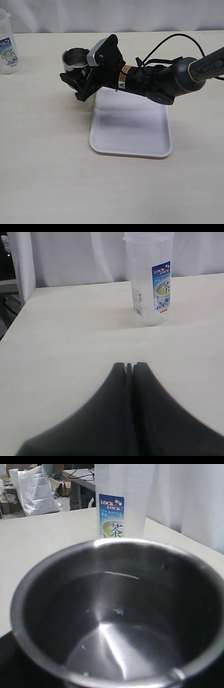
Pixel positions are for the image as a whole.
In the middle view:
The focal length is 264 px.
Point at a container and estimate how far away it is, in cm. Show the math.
Pixel: (150, 273)
Edges: (129, 273), (170, 276)
Size in pixels = √((170 - 129)² + (276 - 273)²) = 41 px
True size ≈ 7.2 cm
Depth = focal length · true size / size in pixels = 264 · 7.2 / 41 = 46.4 cm
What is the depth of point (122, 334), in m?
0.48
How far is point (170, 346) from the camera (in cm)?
44.1
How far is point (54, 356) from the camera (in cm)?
44.4
